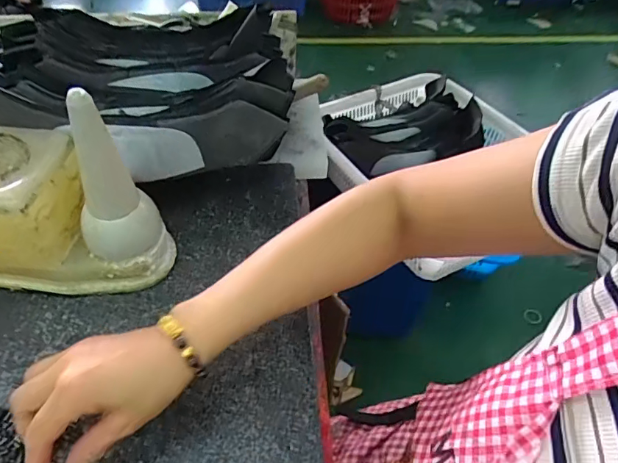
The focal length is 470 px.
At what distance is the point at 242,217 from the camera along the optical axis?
519 millimetres

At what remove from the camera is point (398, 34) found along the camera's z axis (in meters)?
1.902

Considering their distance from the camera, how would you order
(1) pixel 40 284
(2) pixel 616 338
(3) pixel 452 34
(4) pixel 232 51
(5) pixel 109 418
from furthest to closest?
1. (3) pixel 452 34
2. (4) pixel 232 51
3. (1) pixel 40 284
4. (5) pixel 109 418
5. (2) pixel 616 338

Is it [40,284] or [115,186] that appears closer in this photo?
[115,186]

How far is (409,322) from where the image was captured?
1282 mm

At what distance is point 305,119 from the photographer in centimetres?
63.8

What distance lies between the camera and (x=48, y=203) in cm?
38.9

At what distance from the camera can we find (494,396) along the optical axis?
10.97 inches

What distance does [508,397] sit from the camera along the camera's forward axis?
0.882 feet

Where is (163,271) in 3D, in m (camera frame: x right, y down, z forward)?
(-0.143, 0.039, 0.453)

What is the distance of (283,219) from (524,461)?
0.334 meters

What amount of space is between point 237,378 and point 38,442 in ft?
0.510

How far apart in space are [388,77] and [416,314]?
1202 millimetres

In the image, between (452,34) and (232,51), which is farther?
(452,34)

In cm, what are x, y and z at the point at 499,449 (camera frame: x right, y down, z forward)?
(10.1, 11.7, 26.1)

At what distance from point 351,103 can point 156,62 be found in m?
0.502

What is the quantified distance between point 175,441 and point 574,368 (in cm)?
27.7

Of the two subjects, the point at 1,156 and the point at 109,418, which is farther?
the point at 1,156

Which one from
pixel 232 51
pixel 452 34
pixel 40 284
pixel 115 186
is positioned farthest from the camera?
pixel 452 34

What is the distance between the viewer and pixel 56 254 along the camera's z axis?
40.6 cm

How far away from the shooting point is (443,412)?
0.321 metres

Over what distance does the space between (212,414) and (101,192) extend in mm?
204

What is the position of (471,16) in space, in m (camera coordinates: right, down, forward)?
(0.620, -0.830, 1.873)
